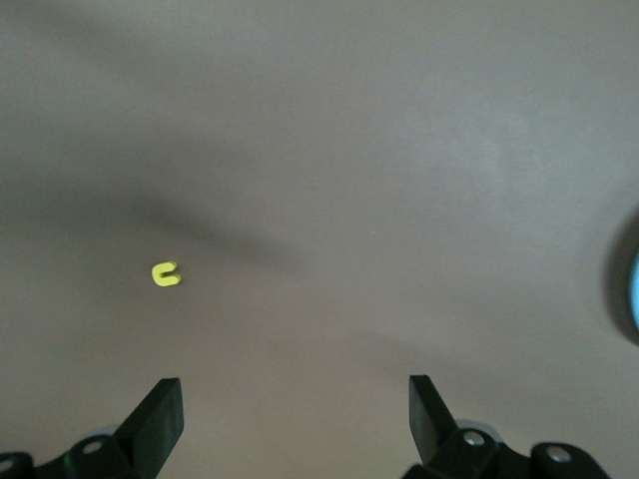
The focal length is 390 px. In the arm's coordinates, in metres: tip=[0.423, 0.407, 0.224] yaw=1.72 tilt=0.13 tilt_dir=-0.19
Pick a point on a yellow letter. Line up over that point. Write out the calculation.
Yellow letter: pixel (165, 274)
Spot straight below the gripper: (317, 248)
Gap right in the image ≈ -0.155 m
Gap up in the image ≈ -0.026 m
Image right, in the arm's axes = (cos(yaw), sin(yaw)) = (cos(1.72), sin(1.72)) = (-0.149, 0.989)
Image up, in the arm's axes = (-sin(yaw), cos(yaw)) = (-0.989, -0.149)
Move = gap right · image right + gap up · image up = -0.155 · (-0.149, 0.989) + (-0.026) · (-0.989, -0.149) = (0.049, -0.149) m
Target = tip + move = (0.423, 0.407) + (0.049, -0.149) = (0.472, 0.258) m
Length of the move = √(0.049² + (-0.149)²) = 0.157 m
Lined up already (within 0.02 m)? 0.157 ≥ 0.02, so no
